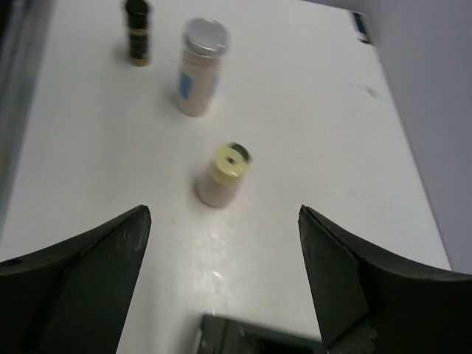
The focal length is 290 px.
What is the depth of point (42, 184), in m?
0.392
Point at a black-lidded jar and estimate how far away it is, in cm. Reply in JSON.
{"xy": [141, 33], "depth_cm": 44.9}
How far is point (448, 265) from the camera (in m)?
0.511
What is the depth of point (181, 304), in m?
0.378
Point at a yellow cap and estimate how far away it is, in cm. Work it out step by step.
Location: (231, 161)
Edge pixels: (222, 183), (238, 145)
Size in pixels = √((238 − 222)² + (183 − 145)²) = 41 px
Real size ≈ 5.4 cm
Depth = focal length × real size / size in pixels = 290 × 5.4 / 41 = 38.2 cm
